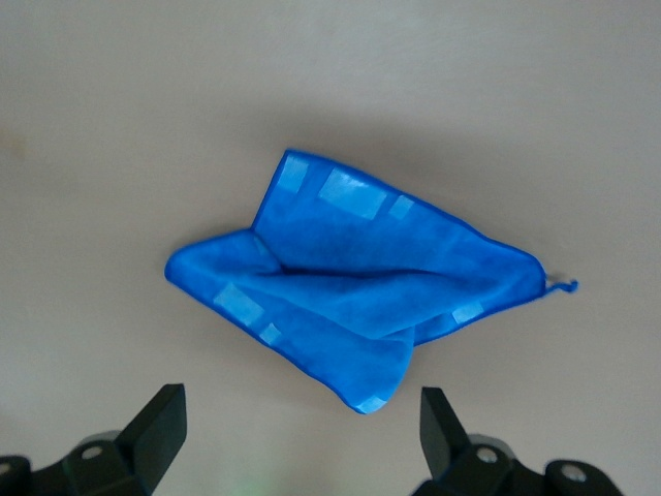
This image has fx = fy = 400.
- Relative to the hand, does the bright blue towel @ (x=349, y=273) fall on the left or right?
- Right
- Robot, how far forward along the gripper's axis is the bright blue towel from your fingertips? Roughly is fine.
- 24 cm
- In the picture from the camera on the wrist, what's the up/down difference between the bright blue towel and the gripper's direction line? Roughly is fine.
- Up: 1 cm
